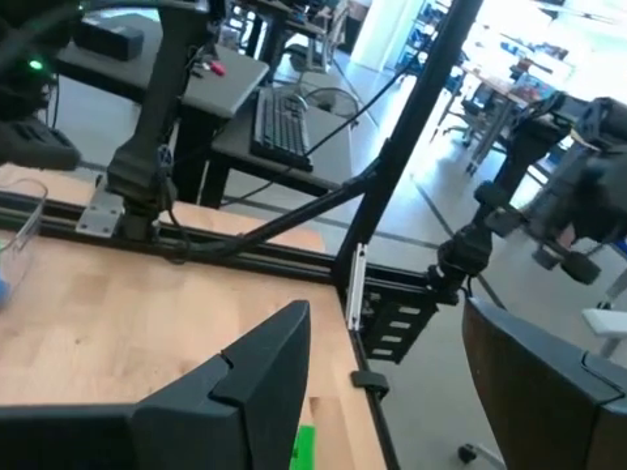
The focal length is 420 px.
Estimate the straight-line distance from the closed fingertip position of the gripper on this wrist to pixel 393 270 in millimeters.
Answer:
781

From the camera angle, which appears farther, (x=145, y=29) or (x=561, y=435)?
(x=145, y=29)

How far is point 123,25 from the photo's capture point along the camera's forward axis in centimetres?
100.0

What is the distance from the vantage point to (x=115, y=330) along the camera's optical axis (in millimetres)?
563

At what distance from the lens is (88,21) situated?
937 millimetres

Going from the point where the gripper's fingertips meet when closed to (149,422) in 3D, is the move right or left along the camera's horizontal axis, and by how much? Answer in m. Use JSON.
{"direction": "left", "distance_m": 0.033}

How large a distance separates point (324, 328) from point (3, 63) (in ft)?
1.737

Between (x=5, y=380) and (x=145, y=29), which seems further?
(x=145, y=29)

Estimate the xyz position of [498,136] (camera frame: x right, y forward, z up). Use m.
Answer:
(2.031, 4.507, 1.084)

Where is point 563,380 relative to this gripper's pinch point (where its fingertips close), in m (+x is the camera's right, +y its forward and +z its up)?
(0.020, -0.047, -0.002)

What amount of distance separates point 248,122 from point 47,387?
0.811m

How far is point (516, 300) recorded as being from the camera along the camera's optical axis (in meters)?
2.774

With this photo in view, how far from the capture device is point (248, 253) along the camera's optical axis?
765 mm

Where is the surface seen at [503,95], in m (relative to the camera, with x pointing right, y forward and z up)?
(2.013, 4.339, 1.475)

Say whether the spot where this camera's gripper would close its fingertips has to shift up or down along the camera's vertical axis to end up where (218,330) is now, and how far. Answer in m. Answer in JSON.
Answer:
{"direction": "down", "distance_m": 0.119}

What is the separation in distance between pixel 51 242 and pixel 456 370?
184.6 cm

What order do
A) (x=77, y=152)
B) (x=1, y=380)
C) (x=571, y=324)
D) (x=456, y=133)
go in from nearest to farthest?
(x=77, y=152)
(x=1, y=380)
(x=571, y=324)
(x=456, y=133)

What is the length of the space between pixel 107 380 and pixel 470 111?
510.3 cm

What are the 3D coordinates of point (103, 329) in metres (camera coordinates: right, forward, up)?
(-0.267, 0.558, -0.121)

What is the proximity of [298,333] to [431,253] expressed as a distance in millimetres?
2890

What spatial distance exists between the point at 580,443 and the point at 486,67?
5.358 meters

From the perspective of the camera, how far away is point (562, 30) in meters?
4.919

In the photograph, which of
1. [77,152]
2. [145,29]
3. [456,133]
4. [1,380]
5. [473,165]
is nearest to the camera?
[77,152]

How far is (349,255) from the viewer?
76.4 centimetres

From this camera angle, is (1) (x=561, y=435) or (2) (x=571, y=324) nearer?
(1) (x=561, y=435)

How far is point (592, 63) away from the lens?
4828mm

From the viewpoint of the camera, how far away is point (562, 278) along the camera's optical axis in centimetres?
331.2
